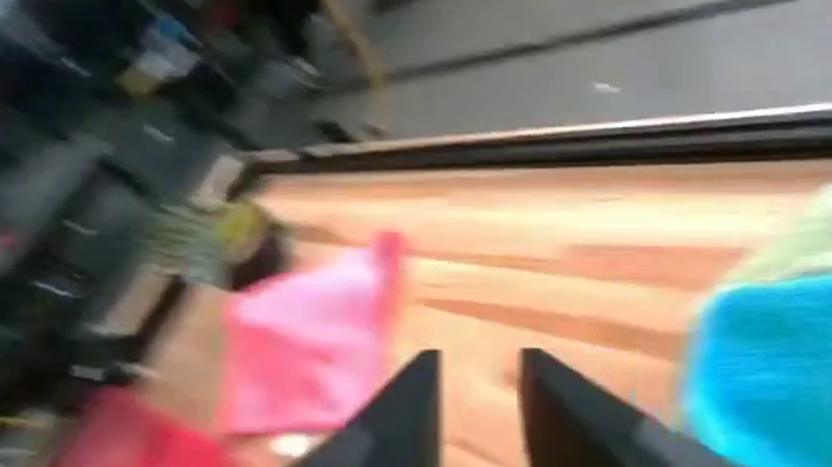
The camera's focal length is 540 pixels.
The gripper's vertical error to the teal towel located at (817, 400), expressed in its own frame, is 63 millimeters down.
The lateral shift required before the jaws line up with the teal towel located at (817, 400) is 143 millimeters to the right.
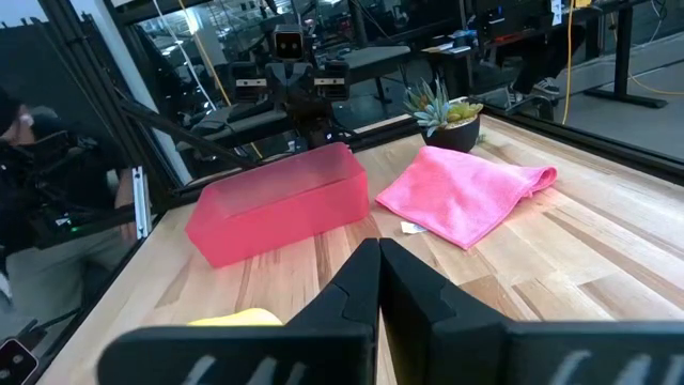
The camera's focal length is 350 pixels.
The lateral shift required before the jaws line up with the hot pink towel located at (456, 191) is 131 millimeters to the right.
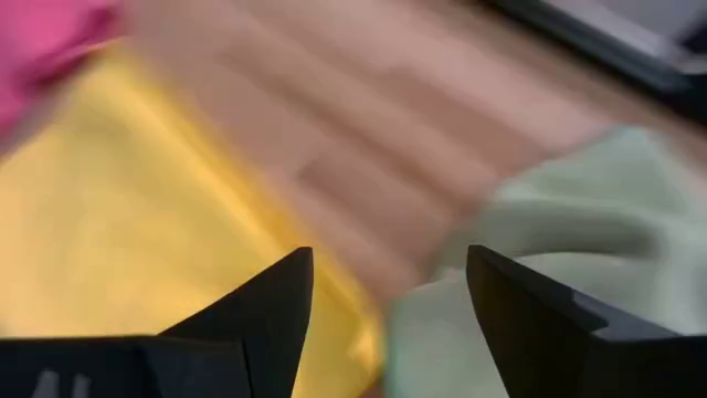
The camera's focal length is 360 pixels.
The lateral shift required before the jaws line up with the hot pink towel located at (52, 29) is 255 millimeters to the left.
